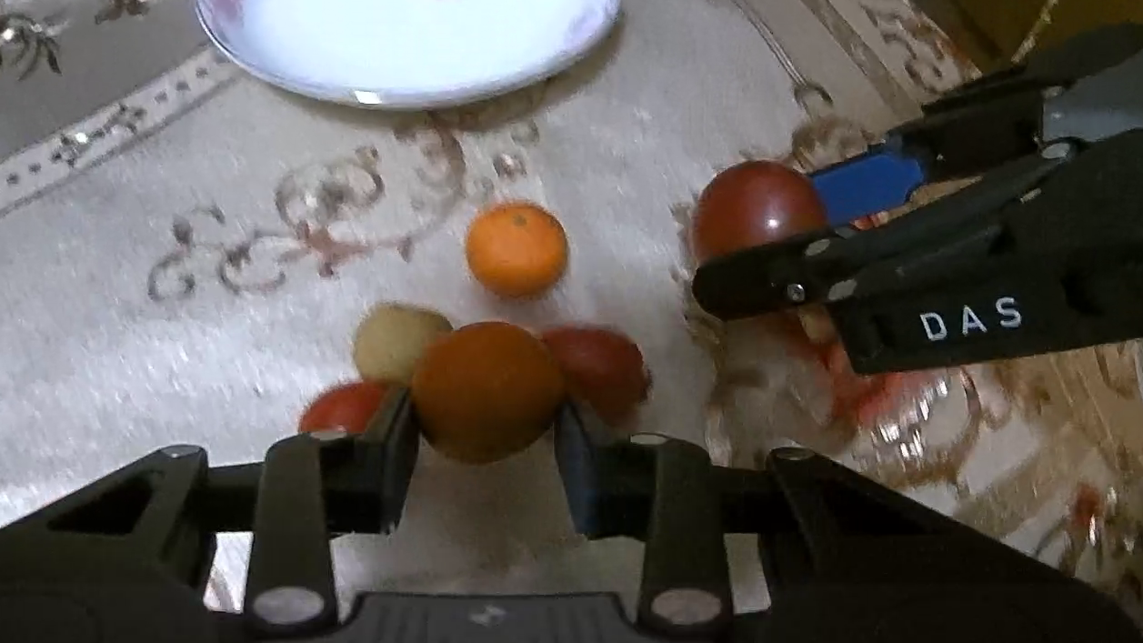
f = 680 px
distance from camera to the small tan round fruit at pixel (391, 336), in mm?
181

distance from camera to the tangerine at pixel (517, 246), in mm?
200

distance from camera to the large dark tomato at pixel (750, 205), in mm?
182

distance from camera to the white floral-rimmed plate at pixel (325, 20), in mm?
273

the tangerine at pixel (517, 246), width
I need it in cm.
3.1

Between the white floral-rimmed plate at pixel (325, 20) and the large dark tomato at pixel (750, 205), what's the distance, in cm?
19.0

